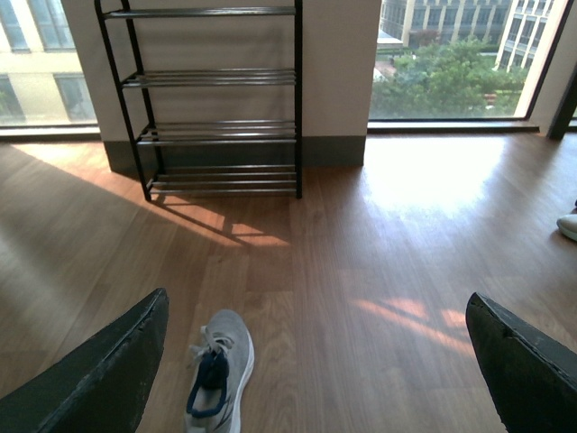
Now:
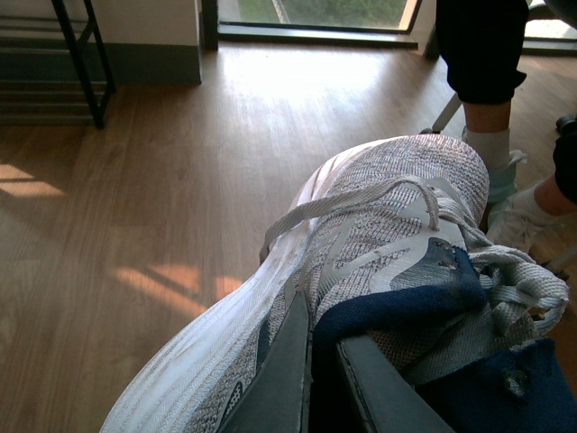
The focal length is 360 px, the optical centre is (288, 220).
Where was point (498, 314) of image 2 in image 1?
on the gripper
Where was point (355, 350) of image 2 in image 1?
on the gripper
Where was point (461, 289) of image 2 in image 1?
on the gripper
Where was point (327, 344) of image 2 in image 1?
on the gripper
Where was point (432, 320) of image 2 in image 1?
on the gripper
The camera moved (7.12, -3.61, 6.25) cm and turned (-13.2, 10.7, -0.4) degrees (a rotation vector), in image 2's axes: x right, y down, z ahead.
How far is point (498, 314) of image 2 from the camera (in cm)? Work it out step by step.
Same point in image 1: it moves with the camera, so can't triangulate
Depth by eye ≈ 9.7 cm
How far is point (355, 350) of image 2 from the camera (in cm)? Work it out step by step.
Same point in image 1: it moves with the camera, so can't triangulate
Depth by eye ≈ 7.3 cm
